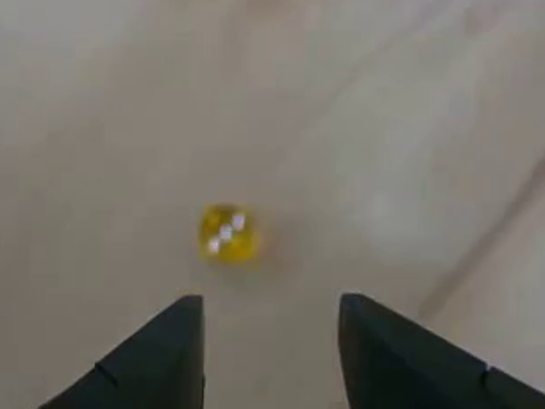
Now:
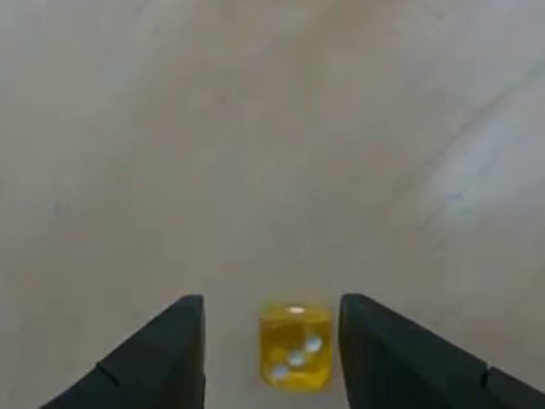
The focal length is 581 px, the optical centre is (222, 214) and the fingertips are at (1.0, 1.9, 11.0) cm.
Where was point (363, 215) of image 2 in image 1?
[276, 143]
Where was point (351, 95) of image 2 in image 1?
[266, 60]
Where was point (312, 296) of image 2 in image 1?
[241, 199]
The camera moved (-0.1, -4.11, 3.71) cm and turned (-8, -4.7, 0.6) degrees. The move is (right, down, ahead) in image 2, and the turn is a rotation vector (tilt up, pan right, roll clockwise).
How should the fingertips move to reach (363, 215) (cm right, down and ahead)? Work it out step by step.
Match in image 1: (276, 143)
Lens distortion: small
Corrected for the turn = (276, 143) rotated by (8, 4.7, -0.6) degrees = (326, 56)
Disparity in y = 56 - 215 = -159 px
Pixels from centre = 56 - 214 = -158 px
Depth = (focal length · move down - pixels from centre · move ahead) / disparity = (581 · (-4.11) - (-158) · 3.71) / (-159) = (-2387.91 - (-586.18)) / (-159) = -1801.73 / (-159) = 11.3 cm
Right of the camera = (x - centre x) · depth / focal length = (363 - 222) · 11.3 / 581 = 2.7 cm
Down from the camera = (y - centre y) · depth / focal length = (215 - 214) · 11.3 / 581 = 0.0 cm
Offset = (right, down, depth) - fingertips = (2.7, 0.0, 11.3) - (1.0, 1.9, 11.0) = (1.7, -1.9, 0.3) cm
Would the fingertips close on that exact spot? maybe
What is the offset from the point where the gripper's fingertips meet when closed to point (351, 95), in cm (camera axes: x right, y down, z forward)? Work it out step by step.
Match in image 1: (266, 60)
Lens distortion: small
Corrected for the turn = (266, 60) rotated by (8, 4.7, -0.6) degrees = (316, -34)
Disparity in y = -34 - 95 = -129 px
Pixels from centre = -34 - 214 = -248 px
Depth = (focal length · move down - pixels from centre · move ahead) / disparity = (581 · (-4.11) - (-248) · 3.71) / (-129) = (-2387.91 - (-920.08)) / (-129) = -1467.83 / (-129) = 11.4 cm
Right of the camera = (x - centre x) · depth / focal length = (351 - 222) · 11.4 / 581 = 2.5 cm
Down from the camera = (y - centre y) · depth / focal length = (95 - 214) · 11.4 / 581 = -2.3 cm
Offset = (right, down, depth) - fingertips = (2.5, -2.3, 11.4) - (1.0, 1.9, 11.0) = (1.5, -4.2, 0.4) cm
Would the fingertips close on that exact spot? no
